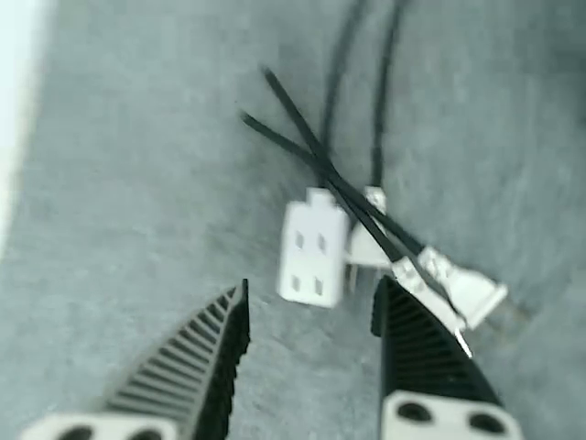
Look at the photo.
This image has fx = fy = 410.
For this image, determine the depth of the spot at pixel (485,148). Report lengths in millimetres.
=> about 200 mm
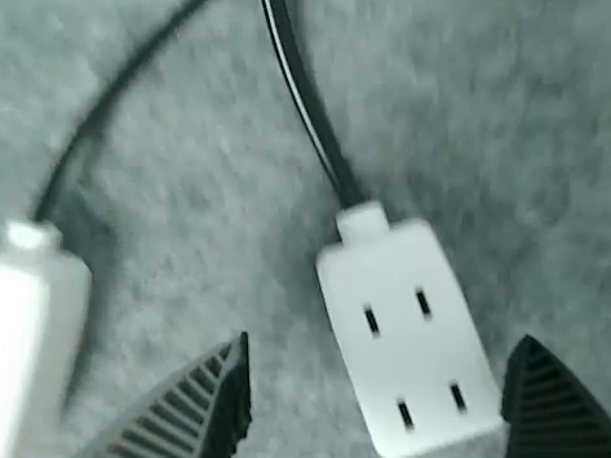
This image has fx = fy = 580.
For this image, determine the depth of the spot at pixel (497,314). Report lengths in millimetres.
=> about 149 mm
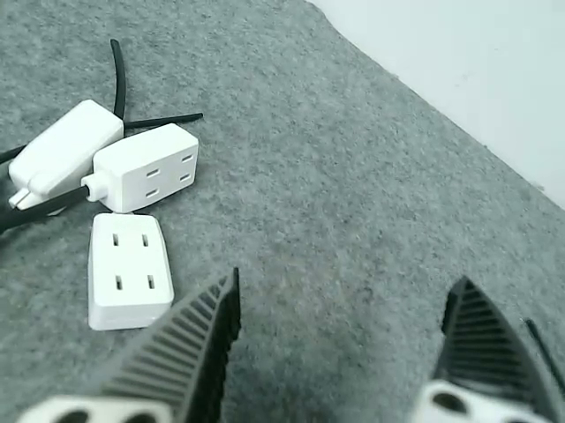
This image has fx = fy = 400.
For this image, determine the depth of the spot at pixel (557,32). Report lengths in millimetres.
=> about 338 mm
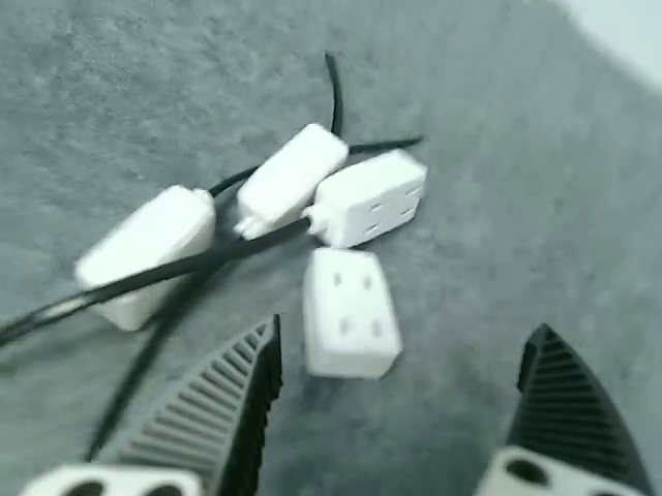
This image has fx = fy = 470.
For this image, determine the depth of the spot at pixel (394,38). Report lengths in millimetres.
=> about 290 mm
